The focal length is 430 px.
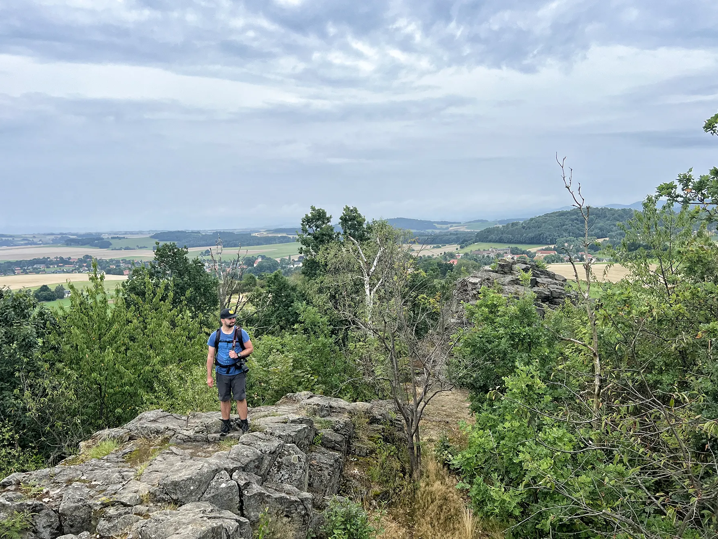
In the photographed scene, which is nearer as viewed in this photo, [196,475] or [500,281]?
[196,475]

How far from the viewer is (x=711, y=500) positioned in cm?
586

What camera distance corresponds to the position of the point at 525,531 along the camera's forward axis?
8.72 meters

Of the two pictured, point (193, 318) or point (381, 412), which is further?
point (193, 318)

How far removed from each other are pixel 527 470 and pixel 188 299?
32211 millimetres

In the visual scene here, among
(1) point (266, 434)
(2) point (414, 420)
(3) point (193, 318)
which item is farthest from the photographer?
(3) point (193, 318)

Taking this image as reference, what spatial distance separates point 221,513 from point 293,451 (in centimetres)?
245

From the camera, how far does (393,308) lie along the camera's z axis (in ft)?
42.6

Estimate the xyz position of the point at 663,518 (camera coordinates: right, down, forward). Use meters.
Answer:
(4.64, 3.79, 6.50)

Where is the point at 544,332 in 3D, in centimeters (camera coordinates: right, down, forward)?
(502, 170, 1152)

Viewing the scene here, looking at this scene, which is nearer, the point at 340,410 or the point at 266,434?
the point at 266,434

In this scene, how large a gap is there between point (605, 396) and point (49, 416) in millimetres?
13064

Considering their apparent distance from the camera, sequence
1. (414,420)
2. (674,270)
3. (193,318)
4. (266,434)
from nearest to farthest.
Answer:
1. (266,434)
2. (414,420)
3. (674,270)
4. (193,318)

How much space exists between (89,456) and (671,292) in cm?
1266

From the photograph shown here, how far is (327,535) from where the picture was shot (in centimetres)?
774

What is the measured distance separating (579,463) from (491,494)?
1.86 m

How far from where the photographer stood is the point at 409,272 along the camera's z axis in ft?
69.3

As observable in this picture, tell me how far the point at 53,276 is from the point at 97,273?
7236 centimetres

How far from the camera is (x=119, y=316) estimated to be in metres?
13.9

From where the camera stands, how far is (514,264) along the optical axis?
30.4m

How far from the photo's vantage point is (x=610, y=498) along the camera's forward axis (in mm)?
7620

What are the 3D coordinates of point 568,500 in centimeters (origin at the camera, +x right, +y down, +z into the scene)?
(386, 426, 786)

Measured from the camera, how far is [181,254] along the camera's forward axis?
3637 cm
